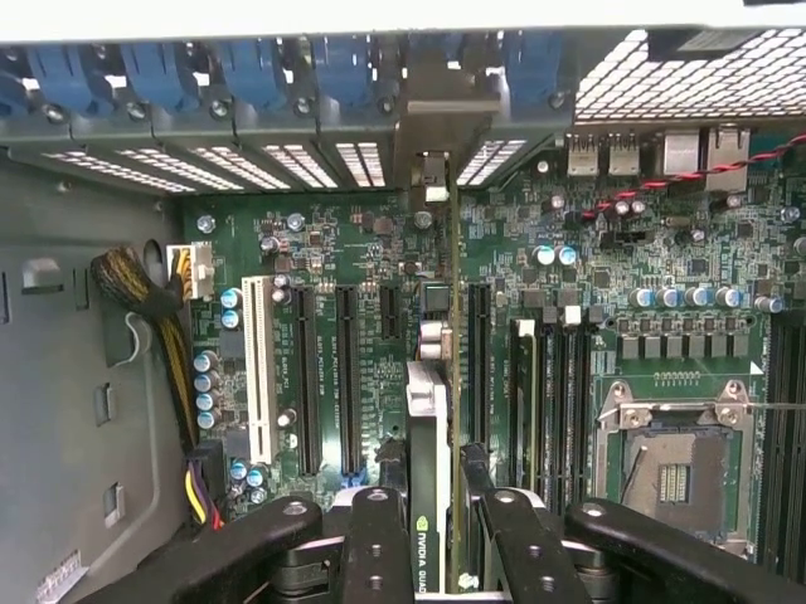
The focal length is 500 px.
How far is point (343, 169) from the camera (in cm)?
17.4
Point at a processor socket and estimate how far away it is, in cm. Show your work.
Position in the image: (673, 472)
Edge pixels: (596, 459), (750, 468)
Apparent size = √((750 − 596)² + (468 − 459)²) = 154 px
True size ≈ 7.7 cm
Distance = focal length × true size ÷ apparent size = 500 × 7.7 ÷ 154 = 25.0 cm
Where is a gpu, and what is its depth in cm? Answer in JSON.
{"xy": [427, 502], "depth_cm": 13.5}
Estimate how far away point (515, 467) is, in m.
0.239
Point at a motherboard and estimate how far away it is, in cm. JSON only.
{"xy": [340, 252], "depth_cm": 23.3}
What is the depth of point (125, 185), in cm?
18.3
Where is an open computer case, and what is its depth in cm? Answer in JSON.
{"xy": [76, 415], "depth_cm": 16.5}
